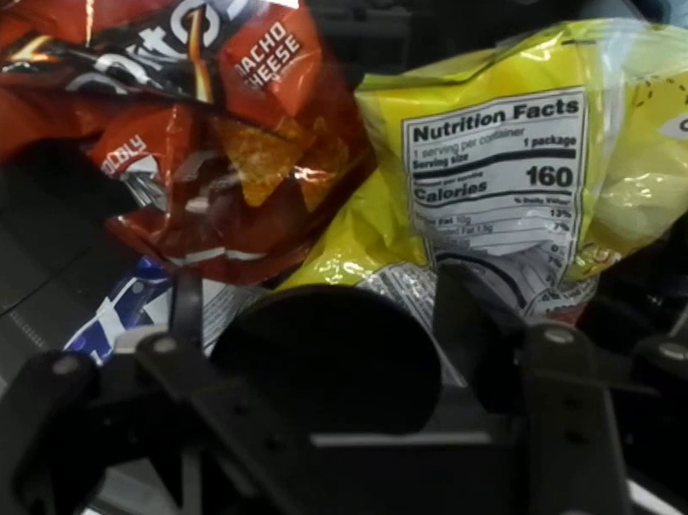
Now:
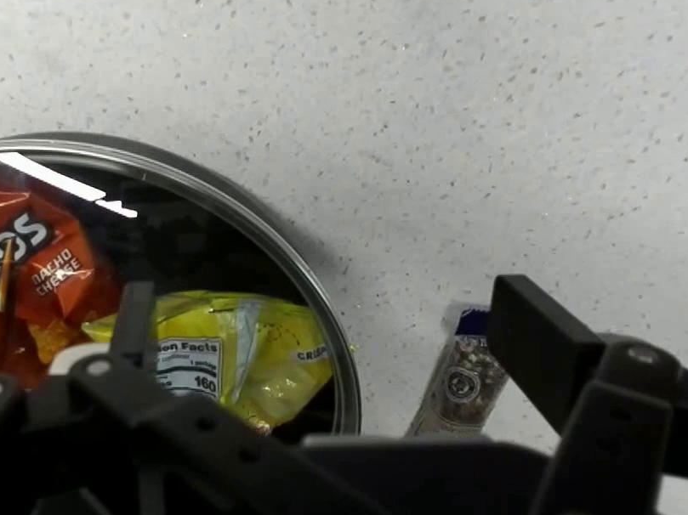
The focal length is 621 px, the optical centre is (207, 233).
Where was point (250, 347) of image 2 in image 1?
[619, 108]
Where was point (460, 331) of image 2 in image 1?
out of view
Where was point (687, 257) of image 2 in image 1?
out of view
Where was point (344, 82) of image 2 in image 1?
out of view
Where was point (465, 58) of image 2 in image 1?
out of view
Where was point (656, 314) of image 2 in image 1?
out of view
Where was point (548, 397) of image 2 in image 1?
on the gripper
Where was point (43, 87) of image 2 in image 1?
out of view
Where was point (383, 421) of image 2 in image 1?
out of view
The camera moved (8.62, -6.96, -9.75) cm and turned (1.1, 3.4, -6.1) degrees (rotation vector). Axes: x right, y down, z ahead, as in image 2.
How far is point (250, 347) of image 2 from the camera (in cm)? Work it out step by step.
Match in image 1: (619, 108)
Lens distortion: small
Without the rotation = (619, 108) rotated by (-1.1, -3.4, 6.1) degrees = (577, 165)
Shift in x = 577 − 250 = 327 px
Pixels from centre = 577 − 207 = 370 px
Depth = (focal length × move right − pixels from centre × move ahead) / shift = (621 × 8.62 − 370 × (-9.75)) / 327 = (5353.02 − (-3607.5)) / 327 = 8960.52 / 327 = 27.4 cm
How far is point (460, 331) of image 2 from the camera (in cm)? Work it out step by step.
Match in image 1: out of view, so can't triangulate
Estimated depth ≈ 32.1 cm
